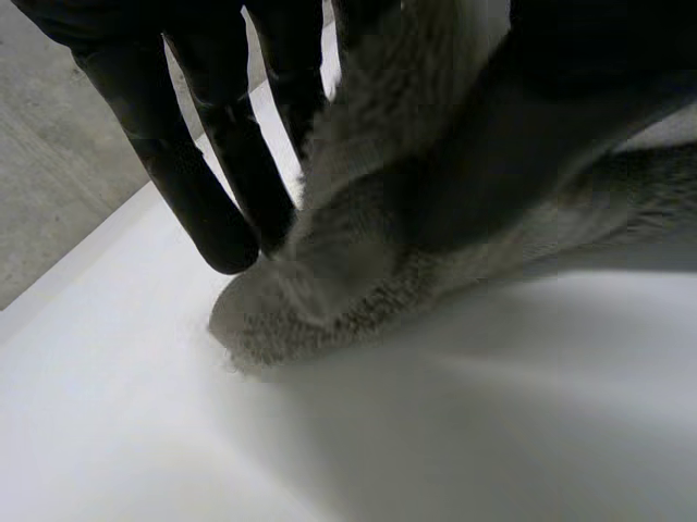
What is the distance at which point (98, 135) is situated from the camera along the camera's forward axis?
55.3 centimetres

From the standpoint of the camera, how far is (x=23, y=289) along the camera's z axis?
1.670 feet

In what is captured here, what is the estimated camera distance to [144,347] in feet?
0.74

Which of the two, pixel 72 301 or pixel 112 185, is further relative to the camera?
pixel 112 185

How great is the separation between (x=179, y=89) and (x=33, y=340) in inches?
16.55

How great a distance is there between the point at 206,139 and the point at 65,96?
0.17m

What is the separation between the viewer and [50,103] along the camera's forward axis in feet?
1.69

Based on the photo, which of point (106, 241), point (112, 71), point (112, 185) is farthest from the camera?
point (112, 185)

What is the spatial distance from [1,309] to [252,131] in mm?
522

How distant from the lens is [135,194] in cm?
57.9

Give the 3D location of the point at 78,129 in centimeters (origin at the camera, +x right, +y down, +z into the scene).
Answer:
(-34.3, -17.1, 53.8)

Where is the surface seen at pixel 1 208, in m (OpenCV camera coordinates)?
(-0.403, -0.066, 0.491)

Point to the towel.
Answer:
[328,295]

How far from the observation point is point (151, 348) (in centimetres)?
22.0

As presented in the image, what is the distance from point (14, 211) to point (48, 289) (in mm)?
137

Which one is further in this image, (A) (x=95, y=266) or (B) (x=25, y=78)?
(B) (x=25, y=78)

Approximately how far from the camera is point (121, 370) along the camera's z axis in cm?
22.0

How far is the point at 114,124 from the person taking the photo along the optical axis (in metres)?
0.57
